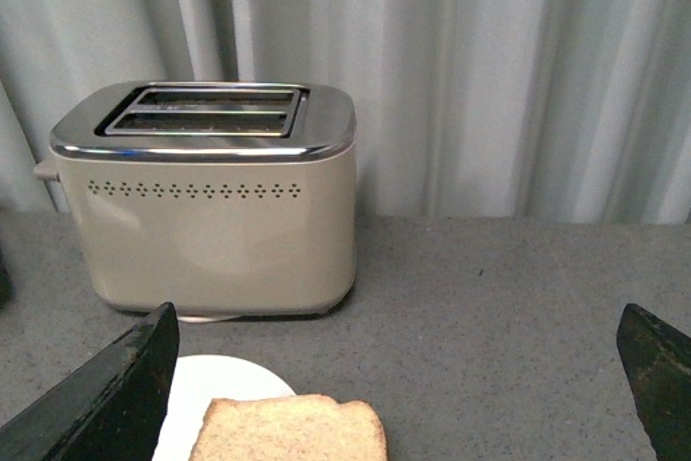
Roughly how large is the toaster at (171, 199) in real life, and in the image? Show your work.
Physical size ≈ 23.5 cm
Edges: (67, 199), (354, 199)
Size in the image = 354 - 67 = 287 px
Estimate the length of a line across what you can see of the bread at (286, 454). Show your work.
Physical size ≈ 13.5 cm
Edges: (191, 454), (386, 454)
Size in the image = 386 - 191 = 195 px
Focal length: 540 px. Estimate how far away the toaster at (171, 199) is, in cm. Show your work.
Distance = focal length × physical size / size in the image = 540 × 23.5 / 287 = 44.2 cm
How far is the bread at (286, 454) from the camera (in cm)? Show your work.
Distance = focal length × physical size / size in the image = 540 × 13.5 / 195 = 37.4 cm
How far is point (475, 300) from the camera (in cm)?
52.5
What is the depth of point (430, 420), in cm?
40.8
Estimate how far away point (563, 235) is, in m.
0.626
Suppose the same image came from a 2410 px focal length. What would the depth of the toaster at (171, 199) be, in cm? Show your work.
Distance = focal length × physical size / size in the image = 2410 × 23.5 / 287 = 197.3 cm
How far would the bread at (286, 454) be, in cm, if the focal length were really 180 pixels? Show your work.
Distance = focal length × physical size / size in the image = 180 × 13.5 / 195 = 12.5 cm
